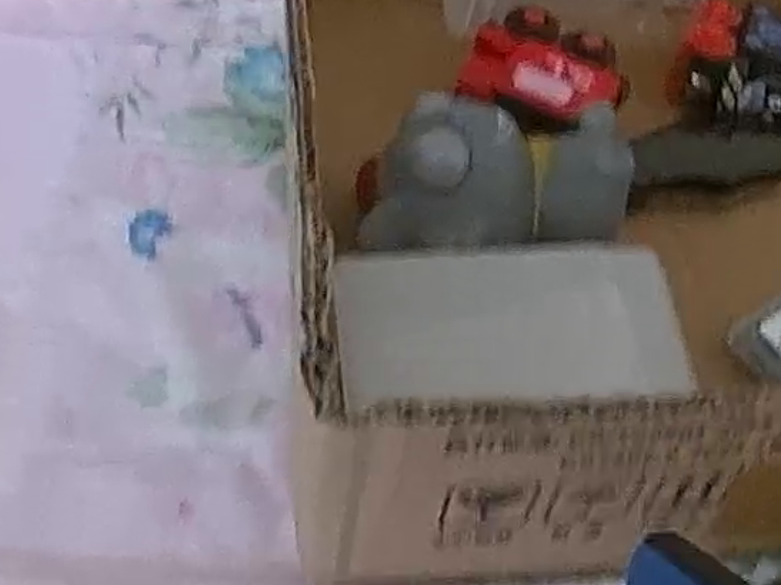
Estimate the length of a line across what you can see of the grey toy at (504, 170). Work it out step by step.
Physical size ≈ 6.7 cm
Endpoints: (377, 172), (633, 168)
Apparent size = √((633 − 377)² + (172 − 168)²) = 256 px
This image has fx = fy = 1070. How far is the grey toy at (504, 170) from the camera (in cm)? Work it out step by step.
Distance = focal length × physical size ÷ apparent size = 1070 × 6.7 ÷ 256 = 28.0 cm
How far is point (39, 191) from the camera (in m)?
0.335
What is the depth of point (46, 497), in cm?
26.5
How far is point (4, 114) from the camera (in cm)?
35.8
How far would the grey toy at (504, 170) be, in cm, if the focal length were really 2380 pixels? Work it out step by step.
Distance = focal length × physical size ÷ apparent size = 2380 × 6.7 ÷ 256 = 62.3 cm
